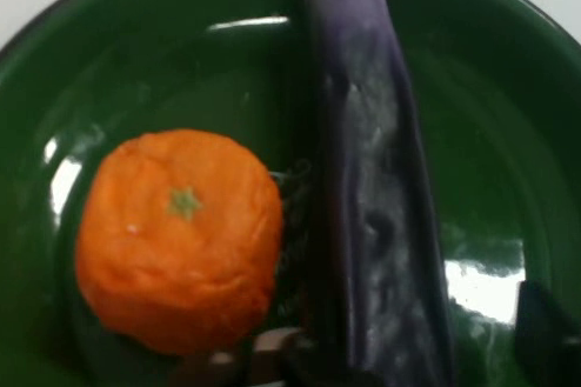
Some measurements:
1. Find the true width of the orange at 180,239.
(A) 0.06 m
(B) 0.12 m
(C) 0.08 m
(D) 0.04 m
A
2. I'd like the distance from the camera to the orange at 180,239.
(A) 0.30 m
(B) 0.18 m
B
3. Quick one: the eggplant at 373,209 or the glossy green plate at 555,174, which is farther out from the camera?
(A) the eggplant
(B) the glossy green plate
B
